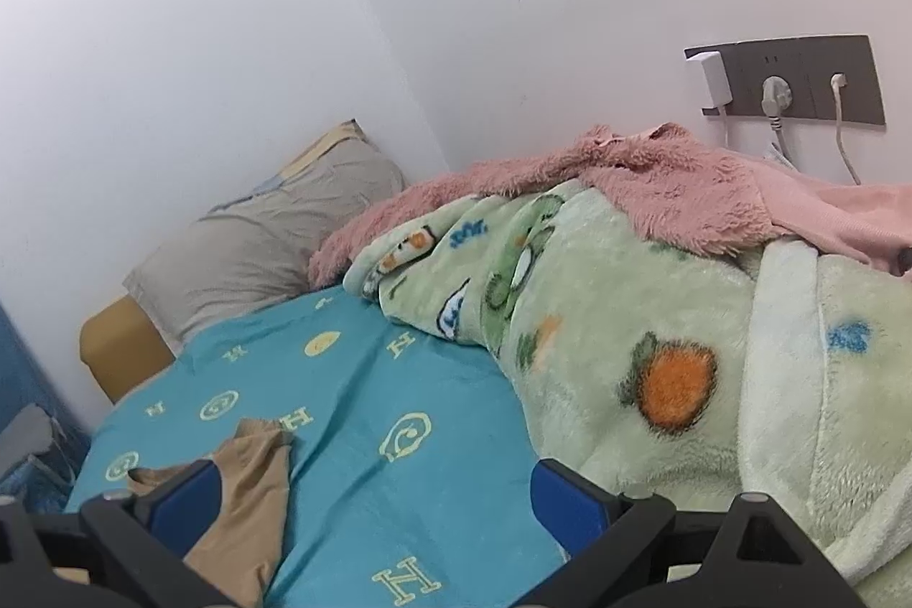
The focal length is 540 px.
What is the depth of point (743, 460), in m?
0.180
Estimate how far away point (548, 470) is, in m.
0.120
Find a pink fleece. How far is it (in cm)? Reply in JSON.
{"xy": [697, 197], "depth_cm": 34.9}
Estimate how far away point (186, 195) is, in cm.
129.9
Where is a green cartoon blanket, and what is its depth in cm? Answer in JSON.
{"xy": [785, 372], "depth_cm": 18.4}
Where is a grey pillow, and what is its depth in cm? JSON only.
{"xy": [243, 258], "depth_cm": 116.2}
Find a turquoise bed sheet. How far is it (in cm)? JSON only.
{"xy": [410, 511], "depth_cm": 48.7}
